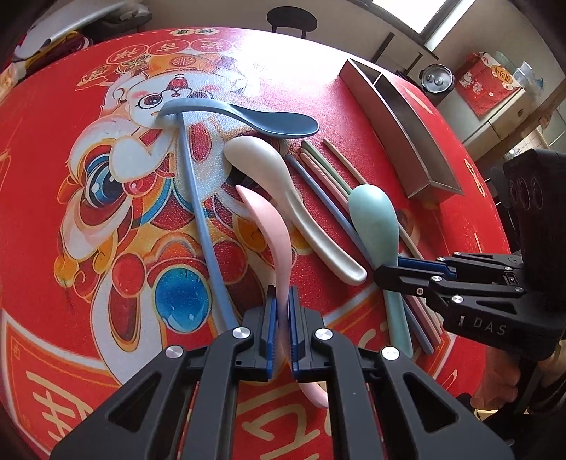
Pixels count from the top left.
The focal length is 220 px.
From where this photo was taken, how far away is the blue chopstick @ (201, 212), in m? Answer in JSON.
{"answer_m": 0.135}

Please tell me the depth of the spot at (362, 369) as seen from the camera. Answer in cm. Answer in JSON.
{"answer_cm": 6.5}

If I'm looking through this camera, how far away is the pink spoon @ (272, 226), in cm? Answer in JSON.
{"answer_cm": 12.2}

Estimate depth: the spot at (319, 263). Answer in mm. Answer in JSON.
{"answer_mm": 152}

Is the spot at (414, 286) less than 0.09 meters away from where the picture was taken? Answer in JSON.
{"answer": false}

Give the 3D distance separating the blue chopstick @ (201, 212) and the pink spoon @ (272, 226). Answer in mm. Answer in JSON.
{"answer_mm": 50}

